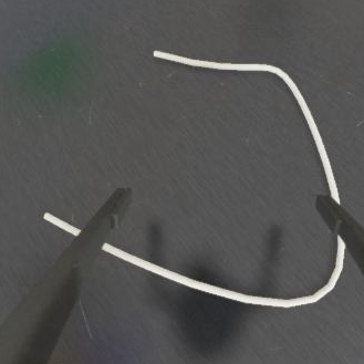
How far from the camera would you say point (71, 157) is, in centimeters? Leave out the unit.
19.9
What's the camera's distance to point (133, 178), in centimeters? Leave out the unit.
19.3
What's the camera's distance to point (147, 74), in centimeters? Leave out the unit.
21.3
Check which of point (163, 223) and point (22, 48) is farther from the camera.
point (22, 48)
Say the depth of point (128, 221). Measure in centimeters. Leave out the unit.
18.6
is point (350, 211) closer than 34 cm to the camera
yes
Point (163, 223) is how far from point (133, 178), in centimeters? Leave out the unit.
3.4
